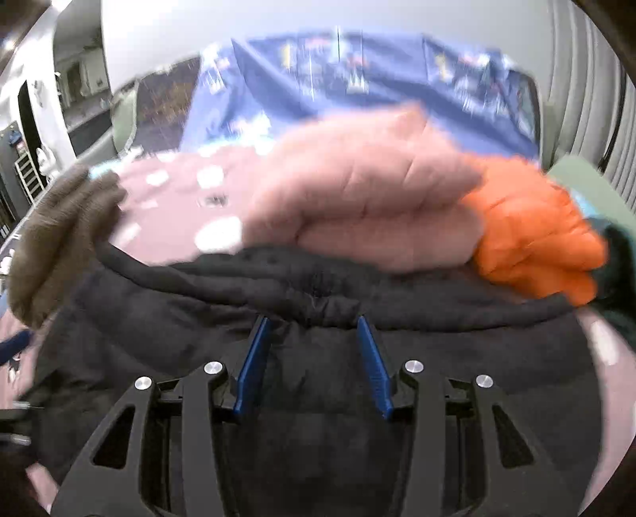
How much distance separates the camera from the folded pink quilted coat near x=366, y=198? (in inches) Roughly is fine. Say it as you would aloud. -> seven inches
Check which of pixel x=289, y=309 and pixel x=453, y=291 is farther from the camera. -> pixel x=453, y=291
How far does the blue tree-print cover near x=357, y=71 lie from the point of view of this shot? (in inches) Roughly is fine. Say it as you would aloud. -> twenty-seven inches
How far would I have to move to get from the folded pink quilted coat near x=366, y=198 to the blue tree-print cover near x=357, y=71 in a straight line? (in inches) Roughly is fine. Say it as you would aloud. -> thirty-two inches
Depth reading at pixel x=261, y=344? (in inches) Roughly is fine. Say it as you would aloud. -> four inches
